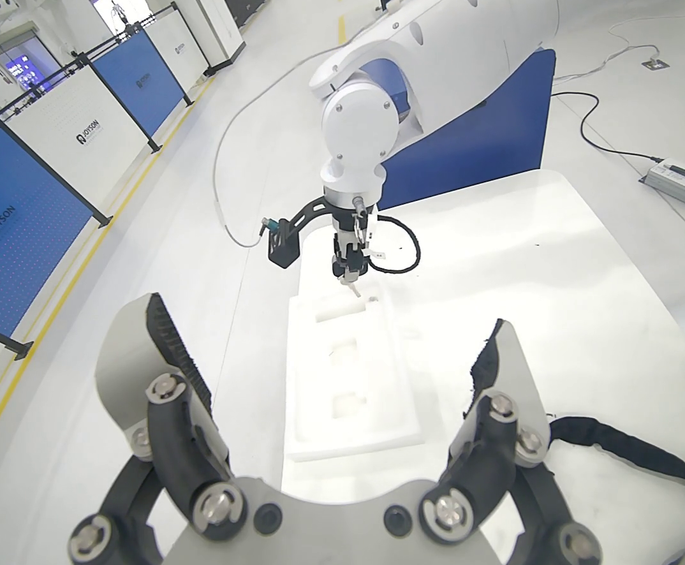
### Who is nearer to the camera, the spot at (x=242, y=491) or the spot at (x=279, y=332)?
the spot at (x=242, y=491)

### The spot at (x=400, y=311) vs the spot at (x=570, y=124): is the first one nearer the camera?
yes

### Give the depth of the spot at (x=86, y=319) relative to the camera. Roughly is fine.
202 cm

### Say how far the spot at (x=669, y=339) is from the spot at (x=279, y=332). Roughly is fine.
126 cm

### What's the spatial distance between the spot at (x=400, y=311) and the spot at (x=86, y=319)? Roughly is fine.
240 cm

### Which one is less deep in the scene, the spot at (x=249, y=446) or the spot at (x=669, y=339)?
the spot at (x=669, y=339)

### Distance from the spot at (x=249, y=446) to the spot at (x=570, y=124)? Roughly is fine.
227 cm

